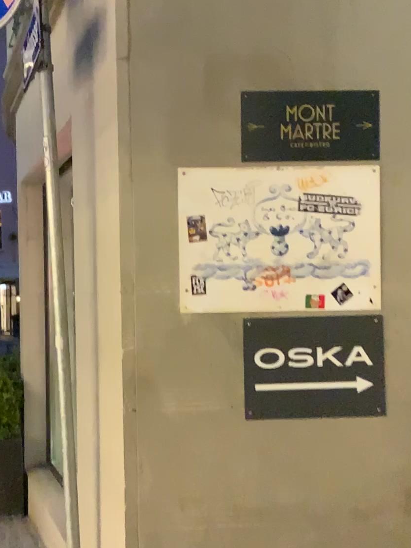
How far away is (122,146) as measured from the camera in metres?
3.02

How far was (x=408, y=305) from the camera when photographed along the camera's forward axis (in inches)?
124

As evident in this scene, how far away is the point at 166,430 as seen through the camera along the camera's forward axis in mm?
3011

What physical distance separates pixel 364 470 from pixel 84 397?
1.16 m

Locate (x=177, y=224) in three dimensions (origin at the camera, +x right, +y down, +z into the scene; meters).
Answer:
(-0.11, -0.19, 3.03)

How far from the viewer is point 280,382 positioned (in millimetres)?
3064

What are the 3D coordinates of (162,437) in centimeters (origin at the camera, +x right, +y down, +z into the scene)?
(-17, 63, 301)

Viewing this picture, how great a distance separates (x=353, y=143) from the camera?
3126 millimetres

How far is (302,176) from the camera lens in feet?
10.2

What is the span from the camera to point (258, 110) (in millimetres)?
3083

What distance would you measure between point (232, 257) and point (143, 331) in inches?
17.6

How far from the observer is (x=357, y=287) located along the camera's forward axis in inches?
123

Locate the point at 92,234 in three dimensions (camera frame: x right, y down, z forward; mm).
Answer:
(-445, -153, 3053)

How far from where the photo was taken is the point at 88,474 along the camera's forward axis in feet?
10.5
